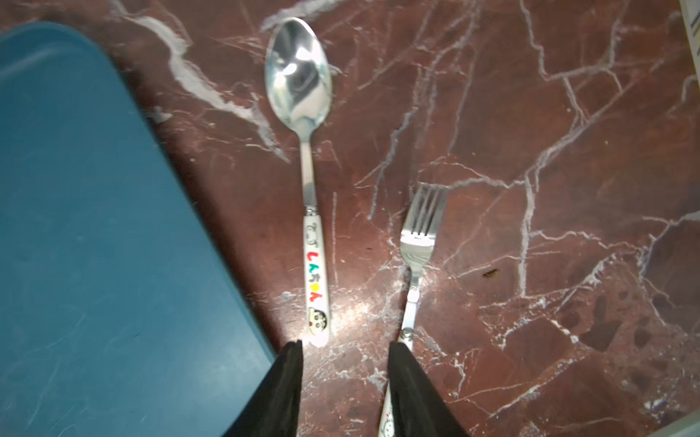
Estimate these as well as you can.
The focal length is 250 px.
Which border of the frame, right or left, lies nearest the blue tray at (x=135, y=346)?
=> left
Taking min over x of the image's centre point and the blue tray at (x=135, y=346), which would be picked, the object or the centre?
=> the object
